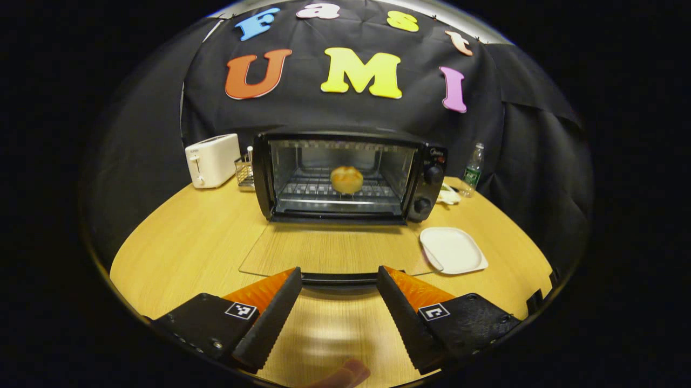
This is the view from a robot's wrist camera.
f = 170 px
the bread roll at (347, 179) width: 6.4 cm
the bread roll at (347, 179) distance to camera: 33.1 cm
